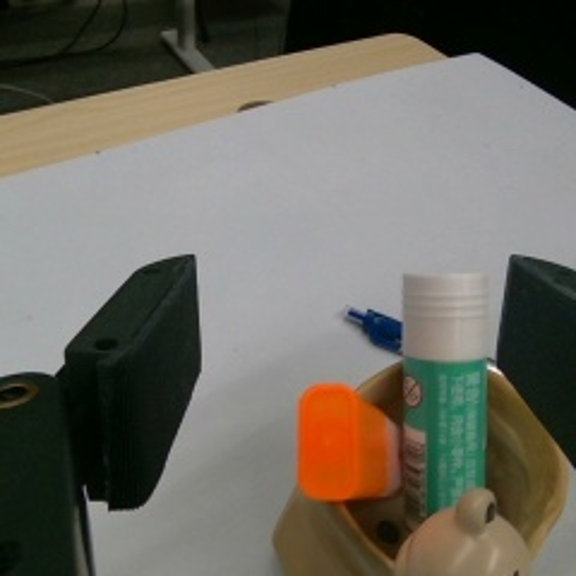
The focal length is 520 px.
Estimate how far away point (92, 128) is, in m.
0.387
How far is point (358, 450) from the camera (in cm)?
10.8
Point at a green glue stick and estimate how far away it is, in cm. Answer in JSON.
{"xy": [440, 397], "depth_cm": 15.0}
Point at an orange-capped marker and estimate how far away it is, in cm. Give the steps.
Location: (344, 440)
Opposite edges: (348, 385), (348, 500)
Size in pixels = 500 - 385 = 115 px
True size ~ 2.3 cm
Distance from the camera = focal length * true size / size in pixels = 520 * 2.3 / 115 = 10.4 cm
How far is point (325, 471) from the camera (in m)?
0.107
